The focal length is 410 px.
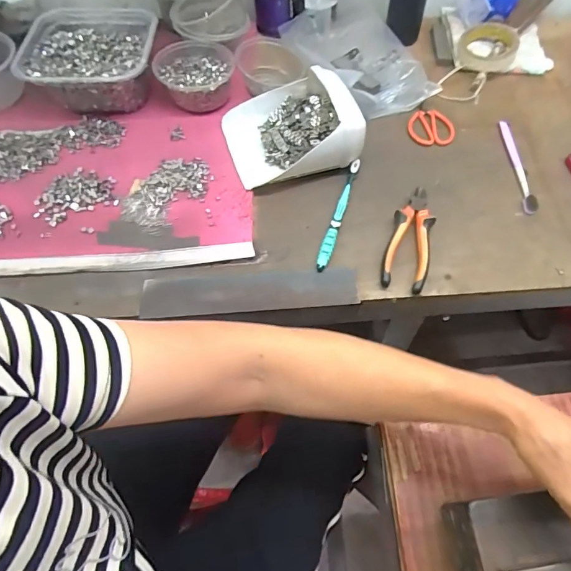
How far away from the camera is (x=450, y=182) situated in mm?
558

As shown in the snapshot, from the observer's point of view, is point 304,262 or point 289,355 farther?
point 304,262

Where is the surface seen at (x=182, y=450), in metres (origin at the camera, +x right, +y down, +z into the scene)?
(-0.130, 0.216, 0.587)

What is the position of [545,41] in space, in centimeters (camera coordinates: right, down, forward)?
(48.2, -45.2, 67.8)

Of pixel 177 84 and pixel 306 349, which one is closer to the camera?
pixel 306 349

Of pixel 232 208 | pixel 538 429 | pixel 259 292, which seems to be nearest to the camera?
pixel 538 429

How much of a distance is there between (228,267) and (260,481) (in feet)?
0.932

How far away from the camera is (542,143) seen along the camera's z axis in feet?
1.898

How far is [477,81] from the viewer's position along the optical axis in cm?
63.6

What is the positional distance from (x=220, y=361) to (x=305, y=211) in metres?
0.292

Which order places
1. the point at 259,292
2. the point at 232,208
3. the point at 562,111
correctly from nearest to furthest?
the point at 259,292
the point at 232,208
the point at 562,111

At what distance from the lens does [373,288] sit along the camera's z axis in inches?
19.23

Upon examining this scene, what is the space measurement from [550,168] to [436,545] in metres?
0.511

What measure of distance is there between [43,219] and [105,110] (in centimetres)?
19.2

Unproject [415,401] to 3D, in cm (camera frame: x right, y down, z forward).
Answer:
(10.4, 9.1, 32.3)

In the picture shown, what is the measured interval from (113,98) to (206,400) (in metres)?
0.479

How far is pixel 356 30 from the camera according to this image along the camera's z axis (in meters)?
0.735

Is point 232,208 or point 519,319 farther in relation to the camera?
point 519,319

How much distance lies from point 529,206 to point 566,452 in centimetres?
35.7

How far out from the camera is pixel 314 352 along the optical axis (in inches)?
13.34

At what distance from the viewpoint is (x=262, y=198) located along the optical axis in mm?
562

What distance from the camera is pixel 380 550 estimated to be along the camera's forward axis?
954mm

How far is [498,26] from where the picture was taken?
2.113 ft
